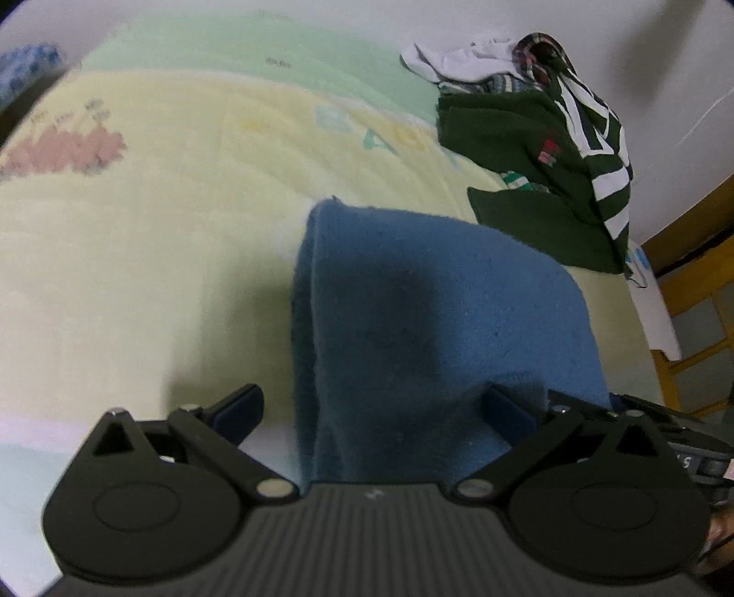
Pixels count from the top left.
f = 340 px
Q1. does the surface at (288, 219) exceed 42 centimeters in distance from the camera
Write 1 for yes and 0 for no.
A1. 0

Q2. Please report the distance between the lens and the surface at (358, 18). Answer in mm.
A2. approximately 385 millimeters

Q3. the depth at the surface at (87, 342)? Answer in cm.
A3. approximately 12.1 centimeters

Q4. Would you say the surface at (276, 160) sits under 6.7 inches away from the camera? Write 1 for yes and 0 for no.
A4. 0

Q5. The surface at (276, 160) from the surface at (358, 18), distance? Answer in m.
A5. approximately 0.368 meters

